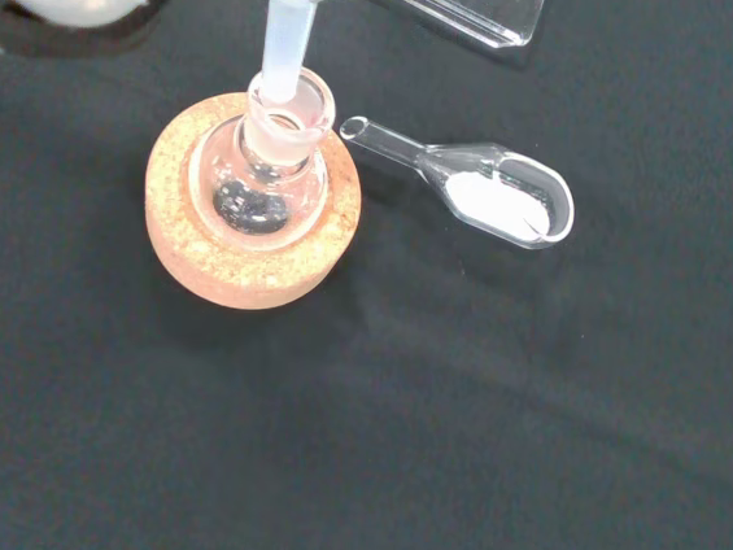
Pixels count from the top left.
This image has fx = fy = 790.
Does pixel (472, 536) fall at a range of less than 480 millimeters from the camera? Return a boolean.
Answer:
True
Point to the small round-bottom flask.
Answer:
(269, 175)
